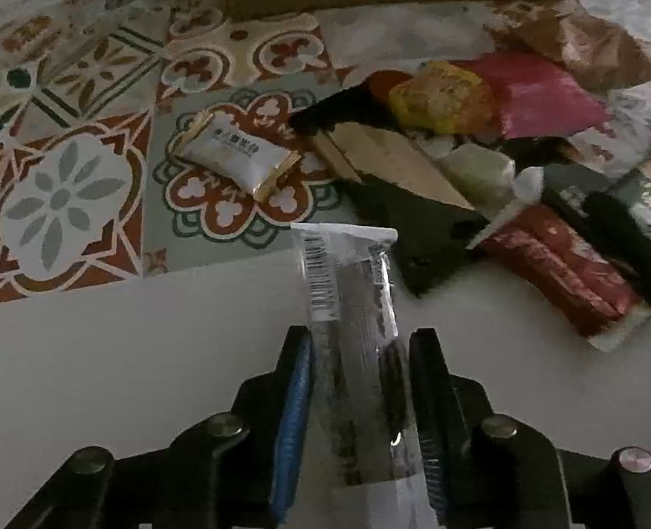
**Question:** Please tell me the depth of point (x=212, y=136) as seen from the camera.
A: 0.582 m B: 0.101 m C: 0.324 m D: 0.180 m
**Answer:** D: 0.180 m

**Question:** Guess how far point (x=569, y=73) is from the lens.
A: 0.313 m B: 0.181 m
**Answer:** B: 0.181 m

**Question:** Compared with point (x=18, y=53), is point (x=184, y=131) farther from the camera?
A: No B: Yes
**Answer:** A: No

